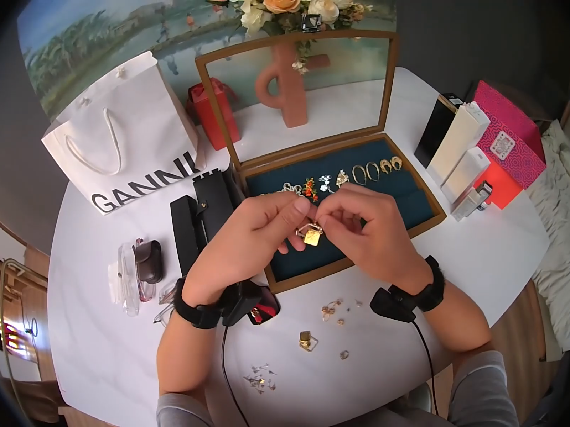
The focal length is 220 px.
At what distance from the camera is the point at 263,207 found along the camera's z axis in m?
0.21

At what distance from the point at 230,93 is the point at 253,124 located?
4.36 inches

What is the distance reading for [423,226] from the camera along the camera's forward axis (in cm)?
36.1

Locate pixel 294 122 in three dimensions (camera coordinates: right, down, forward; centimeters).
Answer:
(2.5, -23.4, 52.8)

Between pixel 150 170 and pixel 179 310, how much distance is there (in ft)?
1.10

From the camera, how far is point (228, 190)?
1.387 feet

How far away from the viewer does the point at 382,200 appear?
0.637 feet

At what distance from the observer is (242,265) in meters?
0.19

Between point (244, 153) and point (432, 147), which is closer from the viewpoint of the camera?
point (432, 147)

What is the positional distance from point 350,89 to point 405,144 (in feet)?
0.77

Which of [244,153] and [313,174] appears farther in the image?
[244,153]

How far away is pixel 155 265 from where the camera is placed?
0.35 metres

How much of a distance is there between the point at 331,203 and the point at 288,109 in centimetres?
36.4

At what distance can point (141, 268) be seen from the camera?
1.140ft

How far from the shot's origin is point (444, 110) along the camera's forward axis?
0.30m

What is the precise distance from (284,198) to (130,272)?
1.325ft

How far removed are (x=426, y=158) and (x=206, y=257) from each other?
1.602ft

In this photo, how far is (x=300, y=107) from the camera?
0.49 meters

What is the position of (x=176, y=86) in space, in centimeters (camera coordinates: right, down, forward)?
(-30.3, -34.9, 47.5)

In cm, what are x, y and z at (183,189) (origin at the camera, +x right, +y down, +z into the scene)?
(-23.2, -5.4, 46.2)
